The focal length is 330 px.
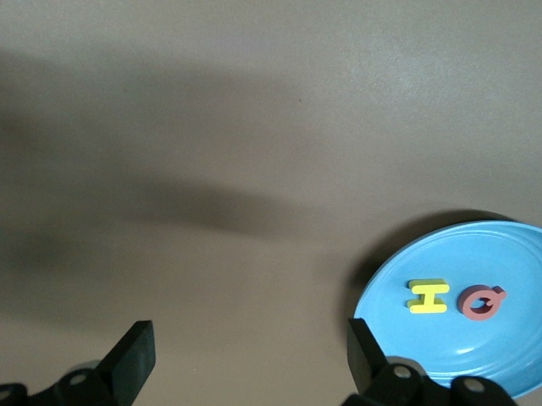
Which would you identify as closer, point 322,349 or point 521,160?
point 521,160

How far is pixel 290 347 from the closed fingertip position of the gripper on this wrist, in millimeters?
177

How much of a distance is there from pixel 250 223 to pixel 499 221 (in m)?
0.188

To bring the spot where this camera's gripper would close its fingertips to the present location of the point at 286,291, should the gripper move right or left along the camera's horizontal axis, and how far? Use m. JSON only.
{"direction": "right", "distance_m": 0.023}

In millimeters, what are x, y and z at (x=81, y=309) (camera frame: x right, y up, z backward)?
(-183, -101, -311)

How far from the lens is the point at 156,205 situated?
270mm

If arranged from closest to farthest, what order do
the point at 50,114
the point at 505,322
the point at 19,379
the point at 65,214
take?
the point at 50,114 → the point at 65,214 → the point at 505,322 → the point at 19,379

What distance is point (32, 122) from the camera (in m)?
0.249

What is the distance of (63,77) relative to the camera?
0.775 feet

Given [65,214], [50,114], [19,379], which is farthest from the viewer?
[19,379]

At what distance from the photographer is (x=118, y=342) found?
0.125m

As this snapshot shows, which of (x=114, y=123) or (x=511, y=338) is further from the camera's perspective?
(x=511, y=338)

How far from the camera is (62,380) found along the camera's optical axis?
0.103 m

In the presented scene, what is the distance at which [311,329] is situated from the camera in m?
0.310

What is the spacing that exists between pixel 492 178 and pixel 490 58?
0.087 metres

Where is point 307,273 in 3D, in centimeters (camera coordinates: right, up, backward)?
(3.1, -6.1, -28.8)

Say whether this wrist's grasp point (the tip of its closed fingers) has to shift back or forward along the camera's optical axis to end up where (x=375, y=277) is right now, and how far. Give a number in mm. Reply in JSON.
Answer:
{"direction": "forward", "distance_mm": 94}

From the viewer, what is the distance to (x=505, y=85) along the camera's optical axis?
0.750ft

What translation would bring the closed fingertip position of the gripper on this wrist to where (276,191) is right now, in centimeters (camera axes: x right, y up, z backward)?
(1.4, 7.0, -9.9)

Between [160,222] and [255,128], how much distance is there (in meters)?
0.113

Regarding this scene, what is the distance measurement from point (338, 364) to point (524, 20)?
12.51 inches

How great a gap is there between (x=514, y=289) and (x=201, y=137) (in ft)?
0.965

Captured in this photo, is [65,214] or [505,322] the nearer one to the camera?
[65,214]

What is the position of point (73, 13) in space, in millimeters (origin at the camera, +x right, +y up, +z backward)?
(-136, 131, -221)

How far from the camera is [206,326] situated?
12.33 inches

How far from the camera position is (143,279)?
0.296 m

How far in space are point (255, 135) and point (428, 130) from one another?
0.423 feet
